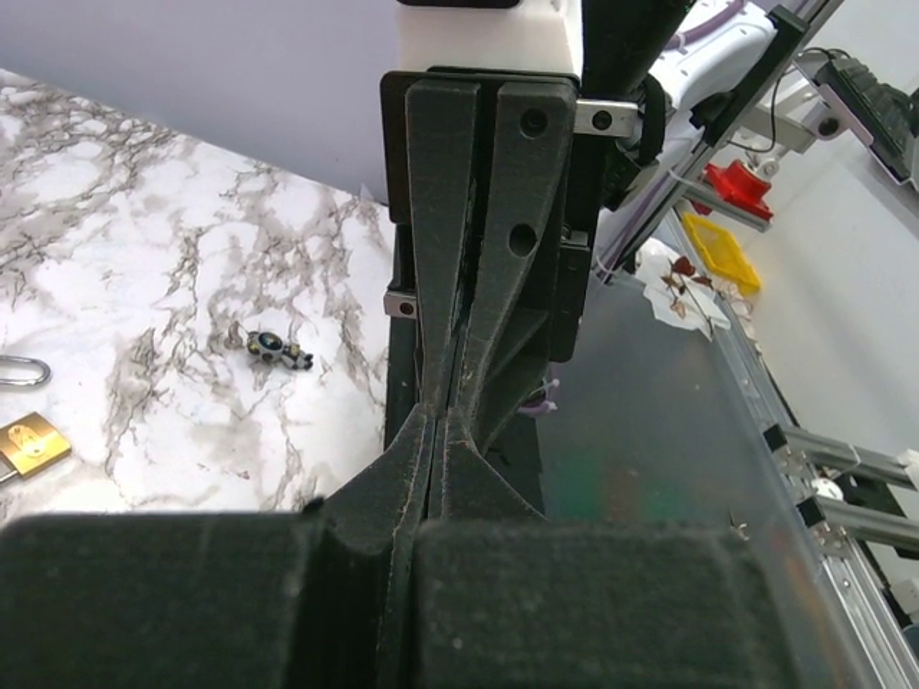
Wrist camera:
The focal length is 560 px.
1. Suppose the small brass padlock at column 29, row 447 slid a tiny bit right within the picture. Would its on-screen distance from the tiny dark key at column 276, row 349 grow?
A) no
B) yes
A)
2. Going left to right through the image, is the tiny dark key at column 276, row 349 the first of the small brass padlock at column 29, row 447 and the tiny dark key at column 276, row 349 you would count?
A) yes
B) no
B)
